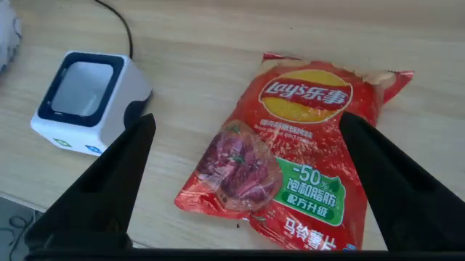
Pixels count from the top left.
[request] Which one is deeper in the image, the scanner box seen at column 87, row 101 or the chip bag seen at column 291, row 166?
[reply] The scanner box.
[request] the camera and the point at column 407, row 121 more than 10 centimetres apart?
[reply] Yes.
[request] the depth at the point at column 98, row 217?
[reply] 6.8 centimetres.
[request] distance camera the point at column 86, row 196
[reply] 7.2 centimetres.
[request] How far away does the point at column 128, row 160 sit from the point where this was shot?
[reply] 9.0 centimetres.
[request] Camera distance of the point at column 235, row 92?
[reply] 30.2 centimetres.
